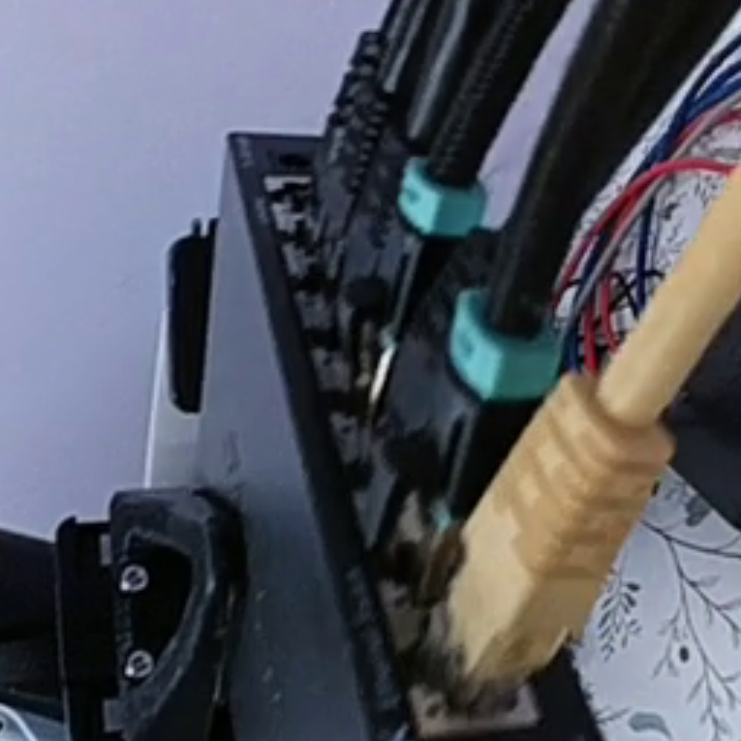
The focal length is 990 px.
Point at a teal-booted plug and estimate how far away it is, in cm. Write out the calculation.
Location: (437, 210)
Opposite edges: (401, 187), (481, 221)
Size in the image = sqrt((481 - 401)^2 + (221 - 187)^2) = 87 px
True size: about 1.0 cm
Distance = focal length * true size / size in the image = 990 * 1.0 / 87 = 11.4 cm
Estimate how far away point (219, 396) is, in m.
0.205
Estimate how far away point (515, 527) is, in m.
0.087
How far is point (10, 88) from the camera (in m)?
0.621
